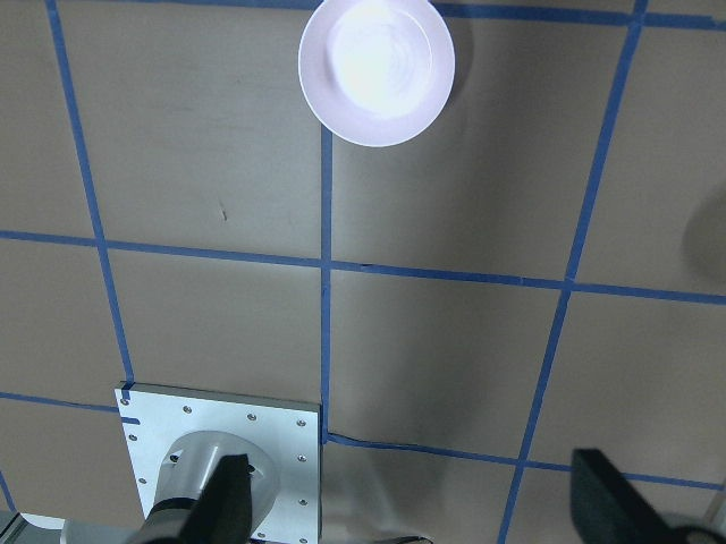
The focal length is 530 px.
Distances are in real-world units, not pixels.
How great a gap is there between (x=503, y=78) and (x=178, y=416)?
525mm

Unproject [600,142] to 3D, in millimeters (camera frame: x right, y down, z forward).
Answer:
(200, -113, 449)

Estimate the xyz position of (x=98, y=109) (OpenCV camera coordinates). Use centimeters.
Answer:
(-24.8, -15.3, 48.6)

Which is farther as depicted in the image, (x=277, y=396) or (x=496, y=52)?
(x=277, y=396)

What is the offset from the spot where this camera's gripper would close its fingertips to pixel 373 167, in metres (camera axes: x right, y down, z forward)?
(-0.005, -0.156, 0.322)

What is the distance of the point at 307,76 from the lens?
16.42 inches

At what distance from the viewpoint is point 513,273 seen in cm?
51.7

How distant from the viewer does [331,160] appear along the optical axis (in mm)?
483

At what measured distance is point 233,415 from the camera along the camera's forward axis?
2.079 ft

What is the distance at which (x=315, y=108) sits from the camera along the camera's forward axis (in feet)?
1.383

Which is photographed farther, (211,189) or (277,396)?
(277,396)

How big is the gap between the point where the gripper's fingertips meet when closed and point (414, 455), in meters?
0.516

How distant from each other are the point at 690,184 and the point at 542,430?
308 mm

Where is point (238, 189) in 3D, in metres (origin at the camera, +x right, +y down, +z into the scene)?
(-0.123, -0.082, 0.508)

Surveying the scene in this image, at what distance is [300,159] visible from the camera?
0.487 m

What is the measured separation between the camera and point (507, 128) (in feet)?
1.482

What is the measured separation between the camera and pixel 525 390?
1.907 ft

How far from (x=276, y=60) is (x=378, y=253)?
0.199m

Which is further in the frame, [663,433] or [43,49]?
[663,433]

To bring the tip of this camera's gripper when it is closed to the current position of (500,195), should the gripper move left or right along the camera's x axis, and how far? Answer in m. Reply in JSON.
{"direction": "right", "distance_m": 0.111}

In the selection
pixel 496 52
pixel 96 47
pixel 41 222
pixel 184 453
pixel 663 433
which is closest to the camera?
pixel 496 52

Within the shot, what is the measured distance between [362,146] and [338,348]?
8.95 inches

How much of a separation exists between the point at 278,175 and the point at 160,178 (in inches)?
4.65

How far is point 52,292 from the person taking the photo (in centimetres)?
59.3

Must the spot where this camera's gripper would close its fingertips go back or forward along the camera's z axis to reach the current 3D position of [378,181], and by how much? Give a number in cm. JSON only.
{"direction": "forward", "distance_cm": 32.8}

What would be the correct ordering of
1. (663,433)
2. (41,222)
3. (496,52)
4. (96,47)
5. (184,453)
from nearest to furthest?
(496,52) < (96,47) < (41,222) < (663,433) < (184,453)

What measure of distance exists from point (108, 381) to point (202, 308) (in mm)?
180
